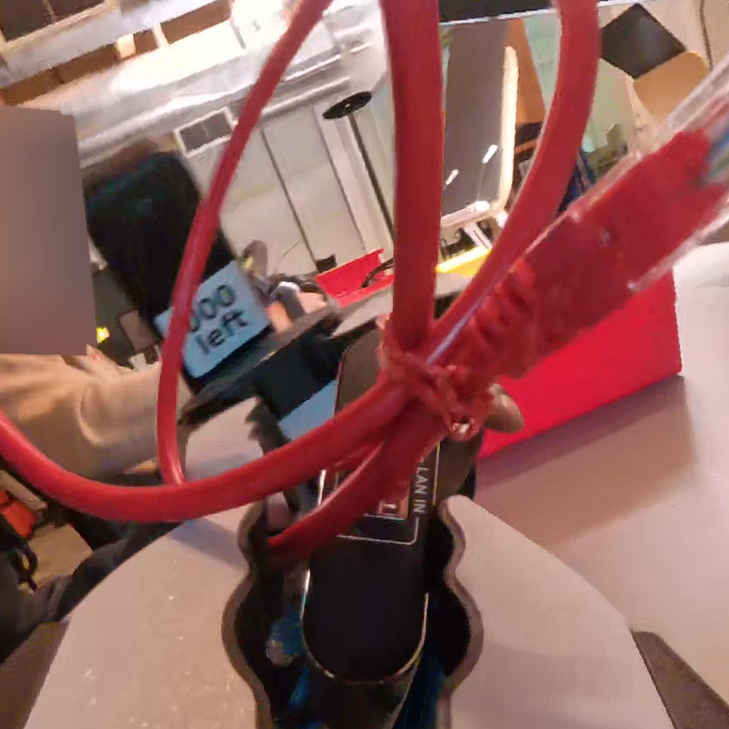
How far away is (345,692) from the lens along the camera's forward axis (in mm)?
114

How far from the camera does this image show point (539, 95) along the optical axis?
3186 millimetres

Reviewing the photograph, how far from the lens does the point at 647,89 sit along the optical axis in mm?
3017

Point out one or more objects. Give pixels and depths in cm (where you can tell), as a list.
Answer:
- red bin (604, 343)
- switch (368, 615): 11.5 cm
- red ethernet cord (404, 72)

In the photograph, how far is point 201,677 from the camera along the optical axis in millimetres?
78

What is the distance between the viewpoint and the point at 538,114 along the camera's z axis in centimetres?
311.3

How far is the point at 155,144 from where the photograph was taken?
0.882 feet

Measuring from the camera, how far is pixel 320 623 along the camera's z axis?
11.5 centimetres
